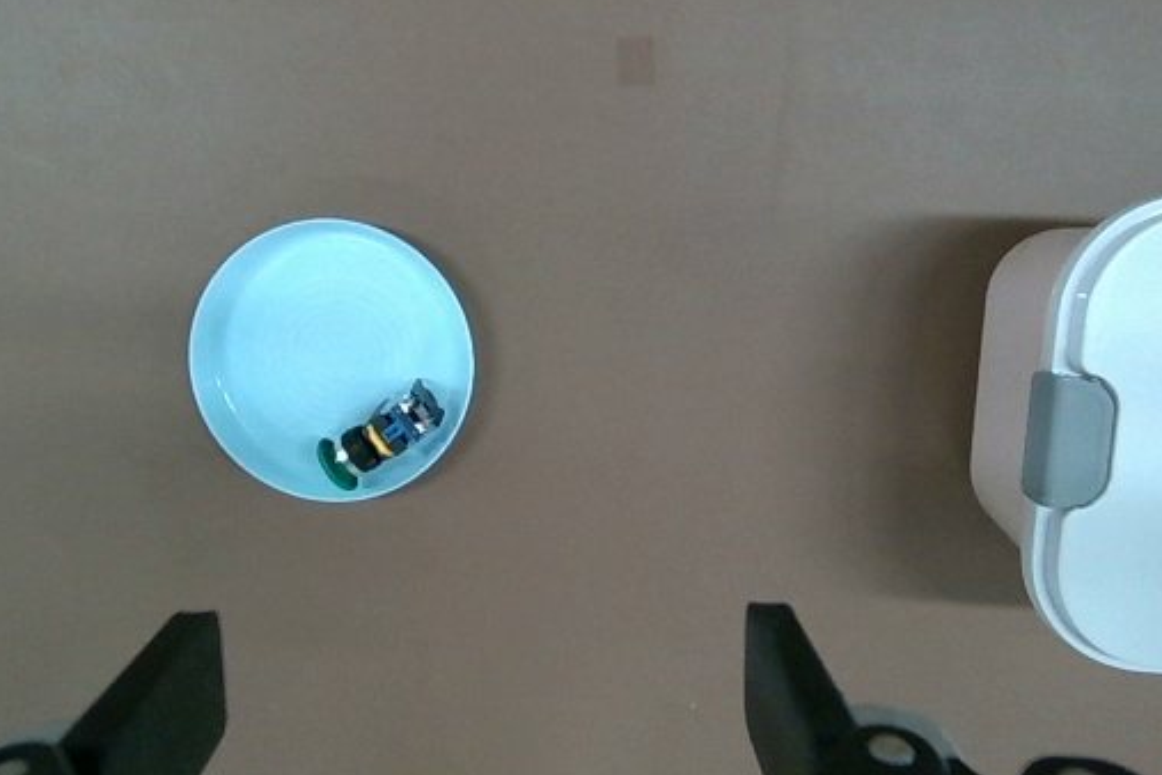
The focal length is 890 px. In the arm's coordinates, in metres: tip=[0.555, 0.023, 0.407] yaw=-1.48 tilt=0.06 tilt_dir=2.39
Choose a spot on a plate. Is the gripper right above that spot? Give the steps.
Plate: at (317, 324)
Going straight down, the gripper lands at: (560, 303)
Gap right in the picture ≈ -0.159 m
Gap up in the picture ≈ -0.012 m
Picture right, in the arm's axes = (cos(yaw), sin(yaw)) = (cos(-1.48), sin(-1.48)) = (0.091, -0.996)
Picture up, in the arm's axes = (-sin(yaw), cos(yaw)) = (0.996, 0.091)
Move = gap right × picture right + gap up × picture up = -0.159 × (0.091, -0.996) + (-0.012) × (0.996, 0.091) = (-0.026, 0.157) m
New position = tip + move = (0.555, 0.023) + (-0.026, 0.157) = (0.529, 0.180) m
Distance to move = √((-0.026)² + 0.157²) = 0.159 m
Lined up (within 0.02 m)? 0.159 ≥ 0.02, so no
